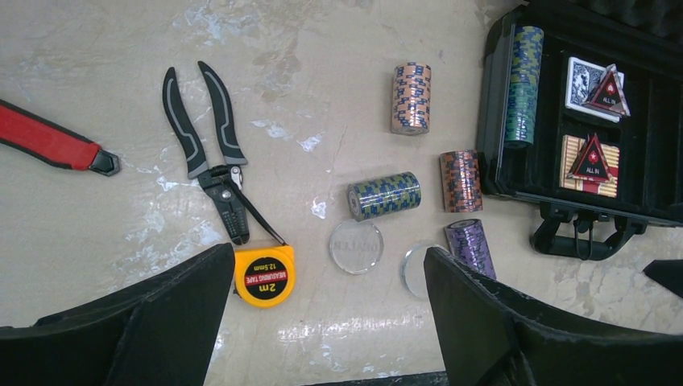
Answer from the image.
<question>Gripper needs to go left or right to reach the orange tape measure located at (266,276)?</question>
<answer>Left.</answer>
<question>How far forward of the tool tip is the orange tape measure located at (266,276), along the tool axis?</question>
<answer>Approximately 80mm.</answer>
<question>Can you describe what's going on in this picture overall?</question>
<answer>Several items are spread over a pale, scuffed surface, including a cutting tool with dark handles, a tape measure and wrapped stacks of poker chips. An open black case at the upper right holds more chips, cards and triangular markers. Dark gripper fingers reach in from the bottom edge.</answer>
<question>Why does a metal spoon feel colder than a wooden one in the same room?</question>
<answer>Metal conducts heat away from your hand faster than wood does.</answer>
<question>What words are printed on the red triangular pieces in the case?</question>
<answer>They are marked with the words "ALL IN".</answer>
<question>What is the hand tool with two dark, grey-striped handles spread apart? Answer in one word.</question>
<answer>Pruners</answer>
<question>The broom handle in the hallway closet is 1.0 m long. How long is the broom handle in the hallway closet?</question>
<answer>1.0 m</answer>
